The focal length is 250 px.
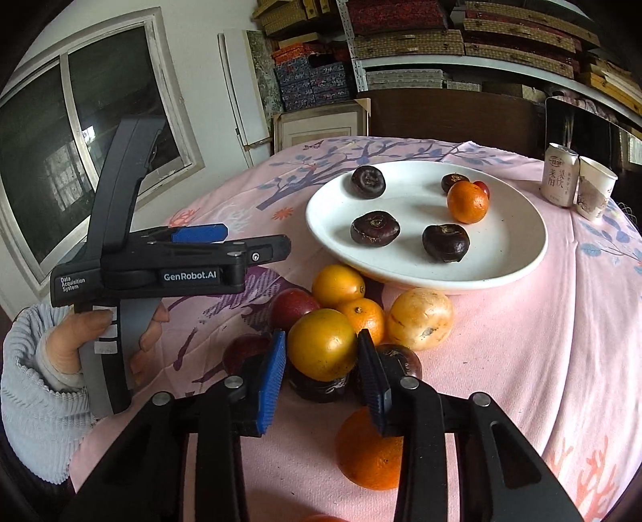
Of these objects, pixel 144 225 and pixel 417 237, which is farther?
pixel 144 225

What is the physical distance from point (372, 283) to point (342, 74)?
4.584 feet

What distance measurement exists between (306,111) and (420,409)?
1.525 meters

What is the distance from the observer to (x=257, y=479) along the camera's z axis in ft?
0.330

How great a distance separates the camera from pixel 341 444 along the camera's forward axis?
90mm

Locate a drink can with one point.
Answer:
(560, 174)

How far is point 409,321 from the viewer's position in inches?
5.22

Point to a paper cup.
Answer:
(594, 192)

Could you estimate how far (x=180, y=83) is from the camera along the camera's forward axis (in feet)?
2.796

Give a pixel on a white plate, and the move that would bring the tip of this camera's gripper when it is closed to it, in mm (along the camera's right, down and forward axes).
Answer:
(514, 241), offset (191, -69, 63)

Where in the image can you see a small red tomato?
(482, 187)

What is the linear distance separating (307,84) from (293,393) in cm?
161.8

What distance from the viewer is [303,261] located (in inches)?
9.66

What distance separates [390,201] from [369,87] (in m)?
1.139

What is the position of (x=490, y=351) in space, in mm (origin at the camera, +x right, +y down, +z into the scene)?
(113, 52, 133)

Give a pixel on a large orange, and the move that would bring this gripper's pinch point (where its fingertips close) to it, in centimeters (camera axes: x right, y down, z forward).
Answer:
(369, 454), offset (1.8, 3.8, -4.9)

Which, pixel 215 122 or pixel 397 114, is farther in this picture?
pixel 215 122

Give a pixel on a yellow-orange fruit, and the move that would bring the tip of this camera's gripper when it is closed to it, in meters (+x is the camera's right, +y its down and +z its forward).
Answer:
(321, 347), offset (-0.002, -0.004, -0.022)

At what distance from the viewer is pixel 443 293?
147 millimetres

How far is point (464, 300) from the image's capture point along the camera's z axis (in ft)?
0.557

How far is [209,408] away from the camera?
60 millimetres

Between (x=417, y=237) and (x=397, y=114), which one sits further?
(x=397, y=114)

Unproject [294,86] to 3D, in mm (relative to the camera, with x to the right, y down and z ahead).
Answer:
(-182, -1196, 1239)
